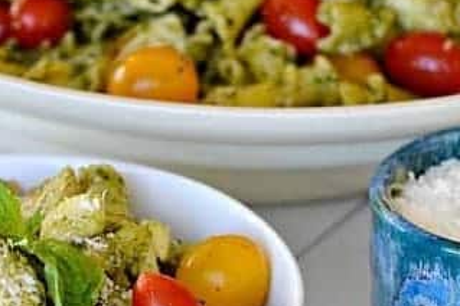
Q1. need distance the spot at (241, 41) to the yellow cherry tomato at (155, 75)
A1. 5.0 centimeters

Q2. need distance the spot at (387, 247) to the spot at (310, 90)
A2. 12.7 centimeters

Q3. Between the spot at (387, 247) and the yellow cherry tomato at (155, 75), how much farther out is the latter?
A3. 10.5 centimeters

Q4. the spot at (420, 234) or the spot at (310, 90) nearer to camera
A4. the spot at (420, 234)

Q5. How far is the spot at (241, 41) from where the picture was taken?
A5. 76.5 centimeters

